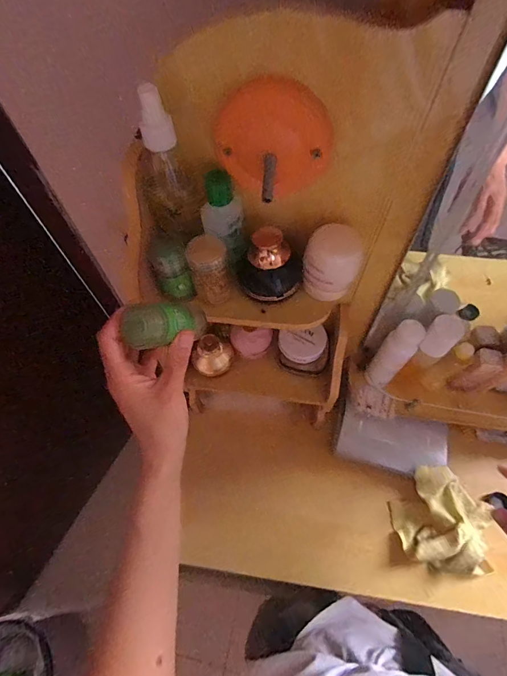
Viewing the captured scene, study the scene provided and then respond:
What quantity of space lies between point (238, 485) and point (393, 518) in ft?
0.897

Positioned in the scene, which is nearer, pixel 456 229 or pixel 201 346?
pixel 201 346

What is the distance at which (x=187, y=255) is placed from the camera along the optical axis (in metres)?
0.349

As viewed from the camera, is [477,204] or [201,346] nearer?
[201,346]

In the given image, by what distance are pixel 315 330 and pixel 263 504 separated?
33.3cm

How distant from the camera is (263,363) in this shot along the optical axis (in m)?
0.569

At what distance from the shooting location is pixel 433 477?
603 mm

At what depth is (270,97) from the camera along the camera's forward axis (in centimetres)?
29.1

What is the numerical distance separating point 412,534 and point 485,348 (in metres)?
0.324

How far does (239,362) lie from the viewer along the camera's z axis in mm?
561

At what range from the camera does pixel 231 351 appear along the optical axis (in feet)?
1.790

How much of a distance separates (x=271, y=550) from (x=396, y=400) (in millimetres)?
328

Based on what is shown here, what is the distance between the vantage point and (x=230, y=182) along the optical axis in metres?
0.335

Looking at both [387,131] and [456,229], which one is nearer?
[387,131]

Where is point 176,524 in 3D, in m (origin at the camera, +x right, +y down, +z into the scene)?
(-0.068, 0.165, 0.313)

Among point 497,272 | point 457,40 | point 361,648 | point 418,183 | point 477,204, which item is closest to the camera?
point 457,40

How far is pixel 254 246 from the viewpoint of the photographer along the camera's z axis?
1.200ft

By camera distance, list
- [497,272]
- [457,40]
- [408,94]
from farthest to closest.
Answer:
1. [497,272]
2. [408,94]
3. [457,40]

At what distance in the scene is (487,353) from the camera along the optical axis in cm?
53.1

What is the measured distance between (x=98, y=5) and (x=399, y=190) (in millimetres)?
656

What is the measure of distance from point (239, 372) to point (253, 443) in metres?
0.173

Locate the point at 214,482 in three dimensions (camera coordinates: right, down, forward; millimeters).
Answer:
(-70, 261, 640)

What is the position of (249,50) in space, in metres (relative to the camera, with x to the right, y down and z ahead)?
(-0.003, -0.220, 0.271)
